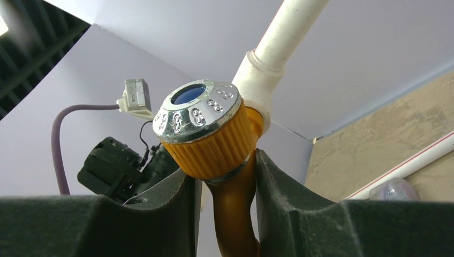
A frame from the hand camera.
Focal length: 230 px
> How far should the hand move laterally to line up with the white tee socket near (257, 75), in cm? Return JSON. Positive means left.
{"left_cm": -2.1}
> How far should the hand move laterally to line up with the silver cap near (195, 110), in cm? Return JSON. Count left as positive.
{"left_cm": 1.2}
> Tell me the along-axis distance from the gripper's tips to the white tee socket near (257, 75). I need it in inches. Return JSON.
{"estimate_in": 2.2}
